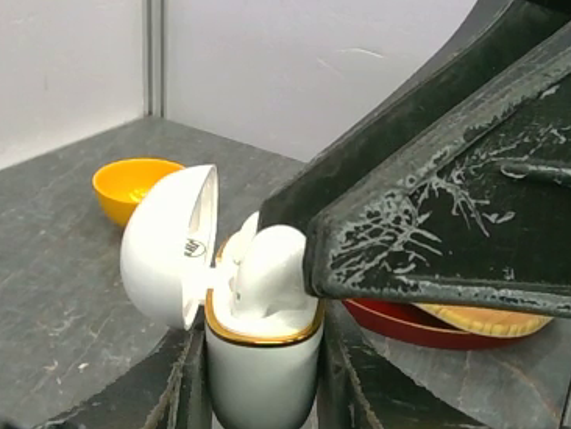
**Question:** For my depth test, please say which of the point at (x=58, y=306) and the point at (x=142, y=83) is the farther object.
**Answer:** I'd go with the point at (x=142, y=83).

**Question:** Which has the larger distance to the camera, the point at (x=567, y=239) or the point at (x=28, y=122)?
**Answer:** The point at (x=28, y=122) is the farther one.

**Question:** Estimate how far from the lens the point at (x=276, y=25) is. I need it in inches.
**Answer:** It's roughly 35.4 in from the lens.

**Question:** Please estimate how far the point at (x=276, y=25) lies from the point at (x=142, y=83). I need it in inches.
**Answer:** Close to 10.6 in.

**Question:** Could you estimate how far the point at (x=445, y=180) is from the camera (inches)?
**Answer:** Looks like 3.9 in.

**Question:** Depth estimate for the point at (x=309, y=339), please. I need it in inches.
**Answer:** Somewhere near 4.3 in.

